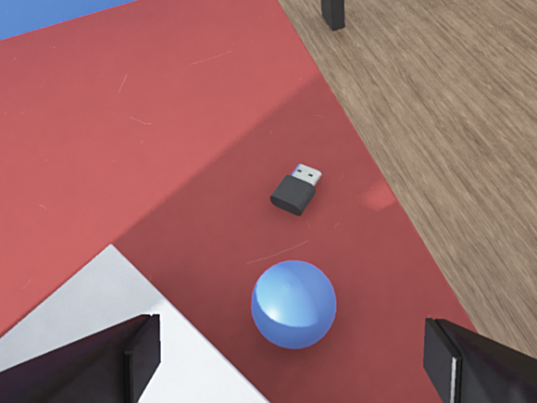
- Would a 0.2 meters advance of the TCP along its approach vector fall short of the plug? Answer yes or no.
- no
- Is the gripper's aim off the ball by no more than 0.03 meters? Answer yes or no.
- yes
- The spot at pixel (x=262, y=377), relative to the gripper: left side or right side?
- I'd say left.
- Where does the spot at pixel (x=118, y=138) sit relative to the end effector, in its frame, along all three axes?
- 0.129 meters to the left, 0.054 meters up and 0.205 meters forward, gripper frame.
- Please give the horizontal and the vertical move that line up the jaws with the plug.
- About 0.002 meters to the right and 0.024 meters up.
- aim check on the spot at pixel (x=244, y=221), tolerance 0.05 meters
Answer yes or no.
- yes
